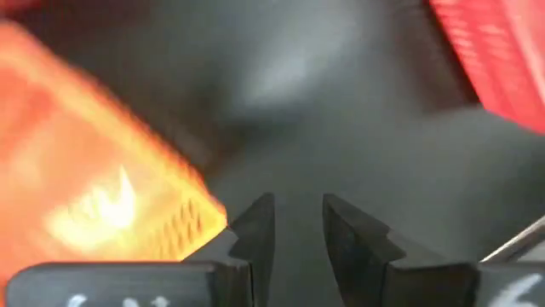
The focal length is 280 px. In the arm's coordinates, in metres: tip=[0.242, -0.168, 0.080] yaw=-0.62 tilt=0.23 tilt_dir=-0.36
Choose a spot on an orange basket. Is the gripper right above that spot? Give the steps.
Orange basket: pixel (106, 199)
Where the gripper would land: (259, 144)
Offset right in the image ≈ -0.107 m
Offset up in the image ≈ -0.032 m
Image right, in the arm's axes = (cos(yaw), sin(yaw)) = (cos(-0.62), sin(-0.62)) = (0.814, -0.581)
Image up, in the arm's axes = (-sin(yaw), cos(yaw)) = (0.581, 0.814)
Move = offset right × image right + offset up × image up = -0.107 × (0.814, -0.581) + (-0.032) × (0.581, 0.814) = (-0.106, 0.036) m
Goal = tip + move = (0.242, -0.168) + (-0.106, 0.036) = (0.136, -0.132) m
Distance to move = √((-0.106)² + 0.036²) = 0.112 m
Lined up (within 0.02 m)? 0.112 ≥ 0.02, so no
